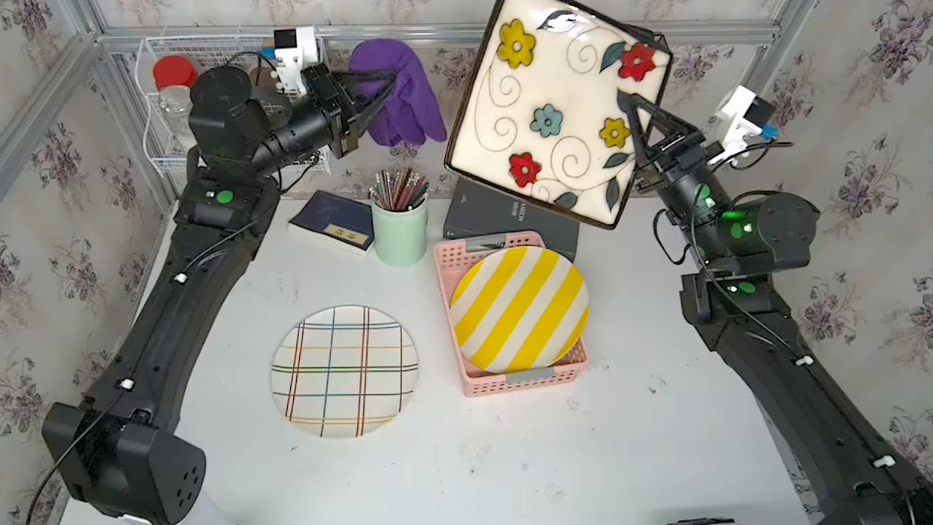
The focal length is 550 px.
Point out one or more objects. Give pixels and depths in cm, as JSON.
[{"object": "round yellow striped plate", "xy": [512, 311], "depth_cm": 98.7}, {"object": "pink perforated plastic basket", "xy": [452, 255], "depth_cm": 105.9}, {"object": "coloured pencils bundle", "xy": [392, 192], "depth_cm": 105.7}]
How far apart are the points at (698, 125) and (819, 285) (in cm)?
40.1
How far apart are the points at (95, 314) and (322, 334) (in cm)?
41.0
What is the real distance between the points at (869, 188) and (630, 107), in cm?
50.3
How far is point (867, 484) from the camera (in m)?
0.413
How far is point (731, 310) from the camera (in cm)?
55.0
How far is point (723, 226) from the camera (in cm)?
54.2
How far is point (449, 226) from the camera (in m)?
1.138
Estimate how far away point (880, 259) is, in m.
0.799
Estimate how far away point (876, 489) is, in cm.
40.9
